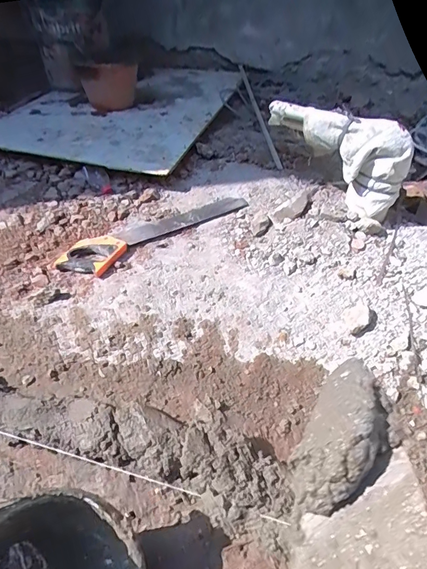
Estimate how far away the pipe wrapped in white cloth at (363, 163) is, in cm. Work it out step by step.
Edges: (268, 123), (413, 148)
Actual size: about 38.9 cm
Size in the image = sqrt((413 - 268)^2 + (148 - 123)^2) = 147 px
Focal length: about 400 px
Depth = focal length * actual size / size in the image = 400 * 38.9 / 147 = 105.9 cm
